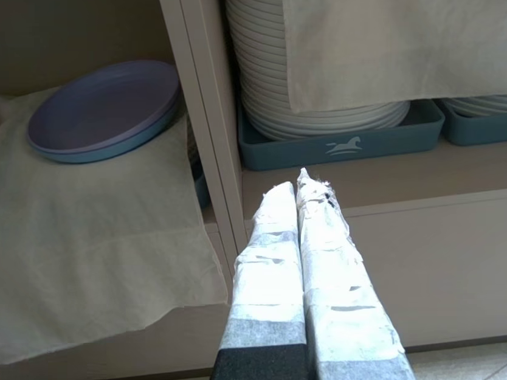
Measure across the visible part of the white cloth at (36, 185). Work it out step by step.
Actual span ≈ 35.3 cm
Opposite edges: (29, 95), (51, 351)
Span in pixels = √((51 - 29)² + (351 - 95)²) = 257 px
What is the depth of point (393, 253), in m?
0.482
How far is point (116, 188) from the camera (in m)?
0.428
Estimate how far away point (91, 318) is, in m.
0.474
